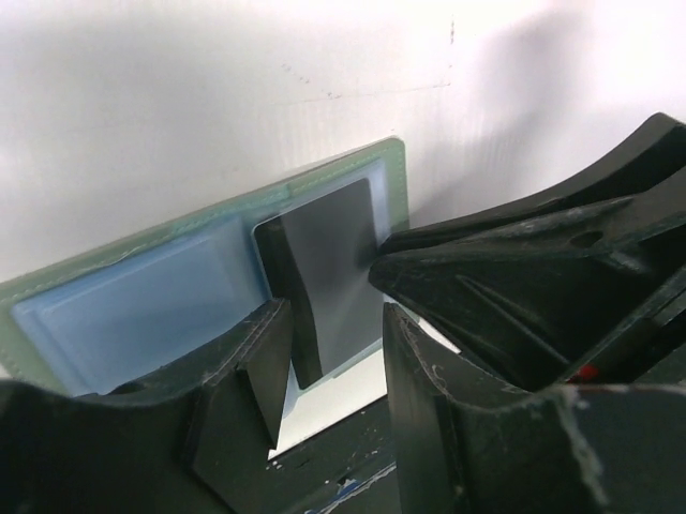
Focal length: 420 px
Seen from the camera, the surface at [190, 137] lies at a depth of 13.0 cm.
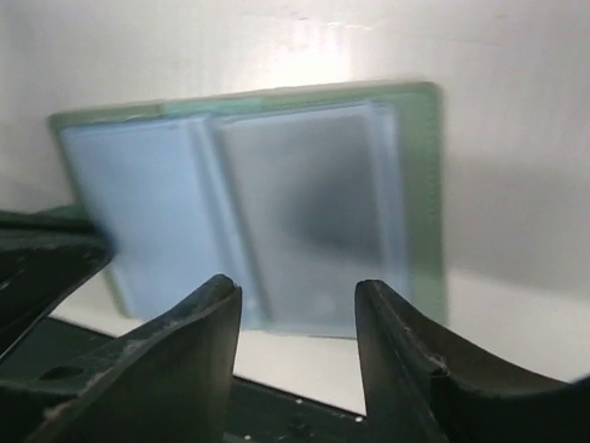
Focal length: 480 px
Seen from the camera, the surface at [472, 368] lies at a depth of 7.6 cm.
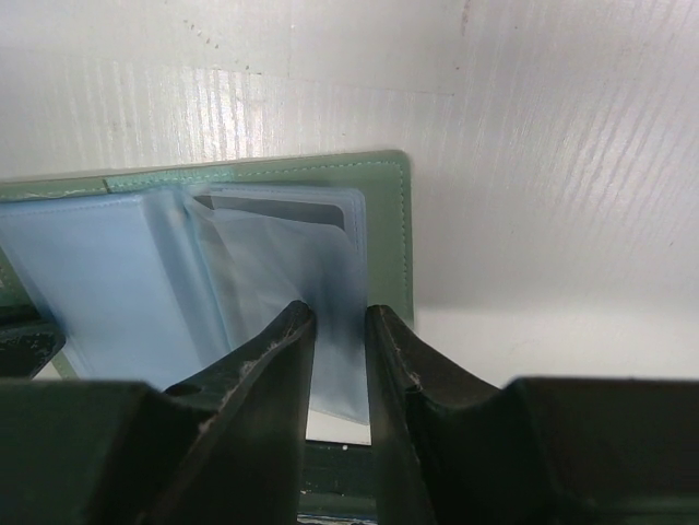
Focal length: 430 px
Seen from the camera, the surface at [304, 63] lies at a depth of 12.6 cm.
